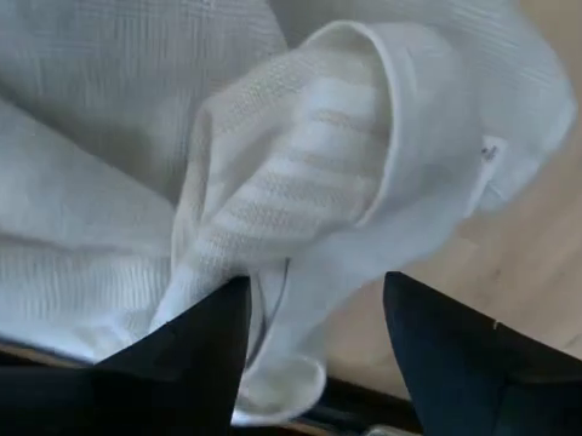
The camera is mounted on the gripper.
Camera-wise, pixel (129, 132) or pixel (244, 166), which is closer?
Should be pixel (244, 166).
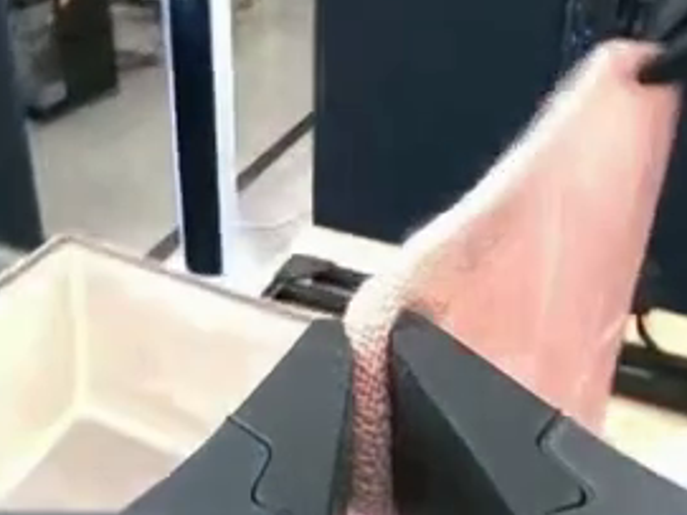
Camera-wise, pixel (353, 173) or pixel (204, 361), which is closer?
Should be pixel (204, 361).
